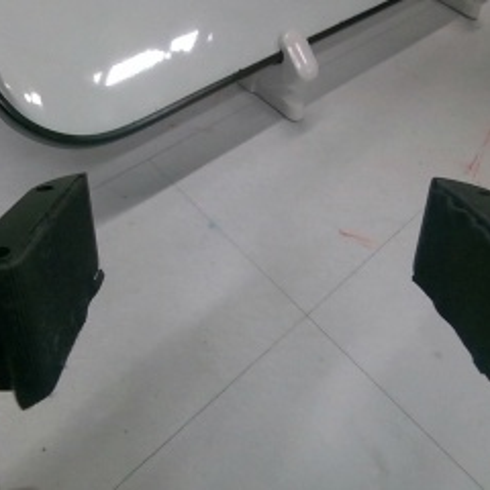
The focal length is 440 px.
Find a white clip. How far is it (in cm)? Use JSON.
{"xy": [276, 84], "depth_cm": 20.3}
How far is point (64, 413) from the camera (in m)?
0.13
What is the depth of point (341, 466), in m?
0.13
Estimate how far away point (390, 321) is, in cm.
16.0
